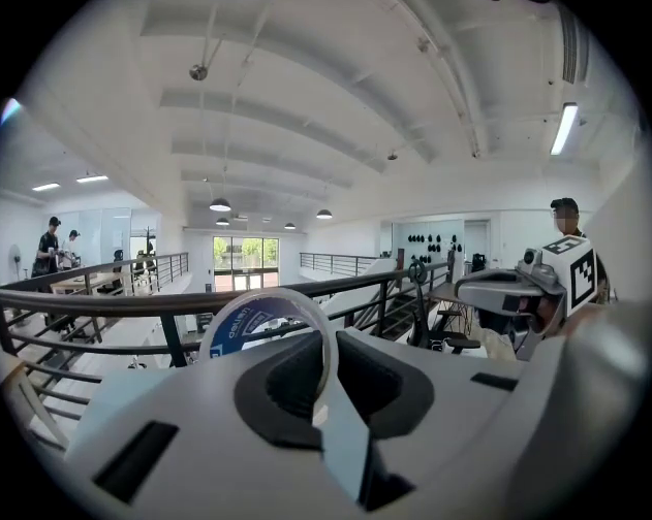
depth of point (296,237) 7.01m
depth of point (297,141) 3.13m
depth of point (327,277) 6.33m
